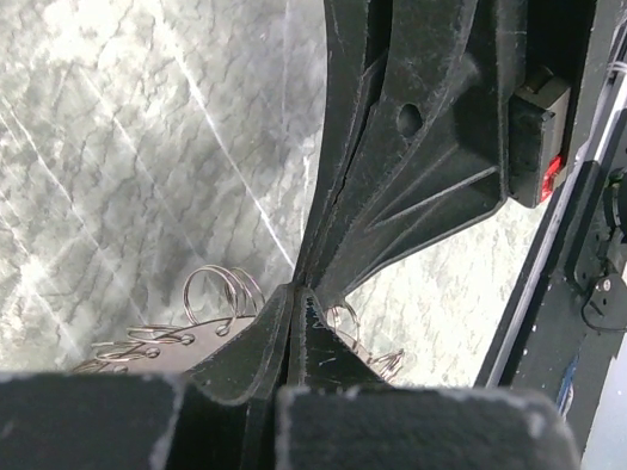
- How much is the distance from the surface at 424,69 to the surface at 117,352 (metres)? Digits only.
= 0.167
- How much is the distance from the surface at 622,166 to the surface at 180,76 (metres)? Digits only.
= 0.398
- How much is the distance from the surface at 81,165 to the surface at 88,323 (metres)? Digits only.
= 0.067
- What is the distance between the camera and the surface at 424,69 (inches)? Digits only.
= 4.3
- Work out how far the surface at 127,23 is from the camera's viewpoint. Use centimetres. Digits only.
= 20.8
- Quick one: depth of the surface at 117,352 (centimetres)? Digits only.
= 19.8
